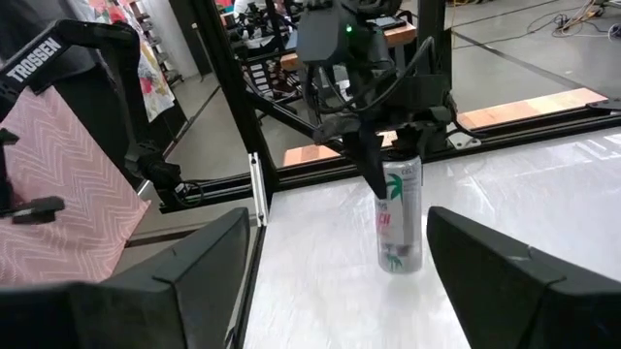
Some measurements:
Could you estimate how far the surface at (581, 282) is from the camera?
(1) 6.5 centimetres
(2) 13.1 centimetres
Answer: 1
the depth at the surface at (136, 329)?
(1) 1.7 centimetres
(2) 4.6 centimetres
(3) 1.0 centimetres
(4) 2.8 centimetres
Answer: 2
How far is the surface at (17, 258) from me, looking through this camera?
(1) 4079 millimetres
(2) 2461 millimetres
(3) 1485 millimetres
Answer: 3
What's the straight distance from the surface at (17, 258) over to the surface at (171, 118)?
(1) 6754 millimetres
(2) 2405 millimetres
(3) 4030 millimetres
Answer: 2
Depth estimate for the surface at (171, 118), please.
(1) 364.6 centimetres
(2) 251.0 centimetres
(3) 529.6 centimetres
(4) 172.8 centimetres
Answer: 1
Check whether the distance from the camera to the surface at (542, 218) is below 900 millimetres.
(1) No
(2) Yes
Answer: 2
